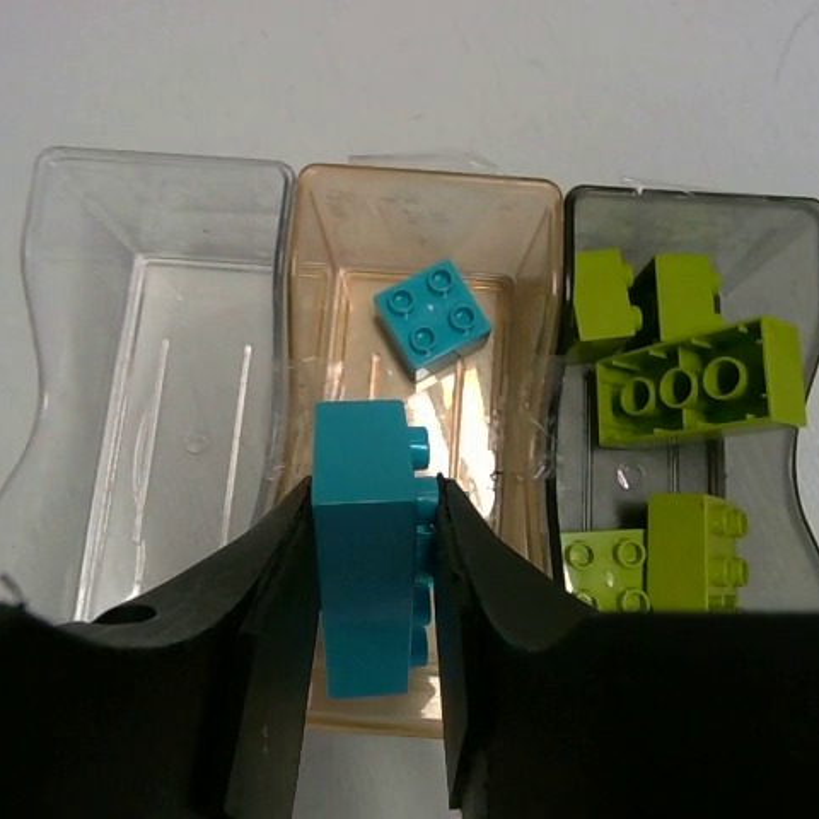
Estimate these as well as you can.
Relative to the cyan lego seen at (369, 546), is the orange-tinted container seen at (502, 224) on the left or the right in the image?
[A] right [B] left

A

is the smoky grey container seen at (698, 212) farther than 200 mm from the gripper fingertips, measured straight-line?
[A] Yes [B] No

B

In the image, to move the cyan lego seen at (369, 546) to the orange-tinted container seen at (502, 224), is the direction down or up?
[A] up [B] down

A

